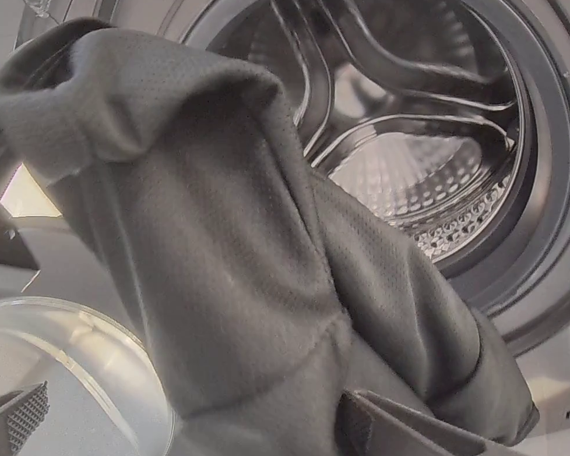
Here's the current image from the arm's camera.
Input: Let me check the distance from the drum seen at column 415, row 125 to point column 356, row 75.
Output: Roughly 0.12 m.
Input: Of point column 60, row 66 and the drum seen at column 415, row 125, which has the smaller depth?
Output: Point column 60, row 66.
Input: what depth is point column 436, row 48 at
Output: Roughly 0.39 m.
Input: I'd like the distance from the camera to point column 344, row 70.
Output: Roughly 0.43 m.
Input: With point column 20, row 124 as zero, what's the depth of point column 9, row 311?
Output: Roughly 0.16 m.
